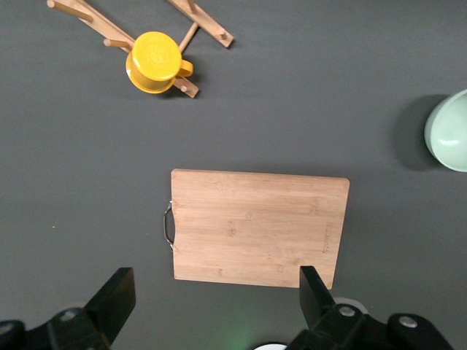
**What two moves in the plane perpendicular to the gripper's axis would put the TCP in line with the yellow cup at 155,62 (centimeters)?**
left 10.1 centimeters, then up 20.1 centimeters

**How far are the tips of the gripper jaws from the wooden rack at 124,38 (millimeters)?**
~413 millimeters

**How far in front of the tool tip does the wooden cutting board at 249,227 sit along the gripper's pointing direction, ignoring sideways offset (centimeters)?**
~38.2 centimeters

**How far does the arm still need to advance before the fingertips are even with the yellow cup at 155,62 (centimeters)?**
~24.0 centimeters

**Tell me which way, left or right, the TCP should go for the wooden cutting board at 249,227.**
right

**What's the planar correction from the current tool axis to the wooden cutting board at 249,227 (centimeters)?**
right 3.6 centimeters, then down 6.8 centimeters

